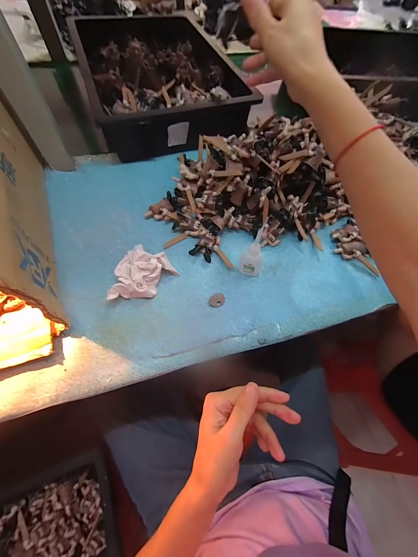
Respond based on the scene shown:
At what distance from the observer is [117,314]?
332 millimetres

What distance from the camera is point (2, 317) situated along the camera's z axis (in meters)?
0.308

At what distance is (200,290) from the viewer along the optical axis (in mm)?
359

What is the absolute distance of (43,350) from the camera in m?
0.295

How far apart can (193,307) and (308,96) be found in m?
0.276

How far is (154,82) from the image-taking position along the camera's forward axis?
484mm

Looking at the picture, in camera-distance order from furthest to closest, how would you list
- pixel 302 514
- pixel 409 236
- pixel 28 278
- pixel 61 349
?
pixel 302 514 → pixel 61 349 → pixel 28 278 → pixel 409 236

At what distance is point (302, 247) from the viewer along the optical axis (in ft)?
1.326

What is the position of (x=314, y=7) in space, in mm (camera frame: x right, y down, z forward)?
(99, -255, 219)

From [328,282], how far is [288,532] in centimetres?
36.6

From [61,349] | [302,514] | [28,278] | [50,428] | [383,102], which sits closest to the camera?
[28,278]

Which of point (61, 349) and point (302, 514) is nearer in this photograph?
point (61, 349)

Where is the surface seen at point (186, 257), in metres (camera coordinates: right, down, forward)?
(-0.037, -0.034, 0.381)

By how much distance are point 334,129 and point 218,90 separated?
307 mm

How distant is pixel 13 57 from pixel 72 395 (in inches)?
17.22

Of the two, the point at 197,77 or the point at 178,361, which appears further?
the point at 197,77

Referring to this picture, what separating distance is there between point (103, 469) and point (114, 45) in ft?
3.014

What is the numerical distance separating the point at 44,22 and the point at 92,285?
695 mm

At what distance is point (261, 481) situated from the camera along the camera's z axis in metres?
0.412

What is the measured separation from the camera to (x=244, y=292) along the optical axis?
1.187 ft

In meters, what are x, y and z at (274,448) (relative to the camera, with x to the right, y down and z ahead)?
(0.063, 0.164, 0.223)

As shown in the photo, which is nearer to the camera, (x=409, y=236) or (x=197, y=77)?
(x=409, y=236)

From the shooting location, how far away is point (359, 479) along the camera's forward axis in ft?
2.702
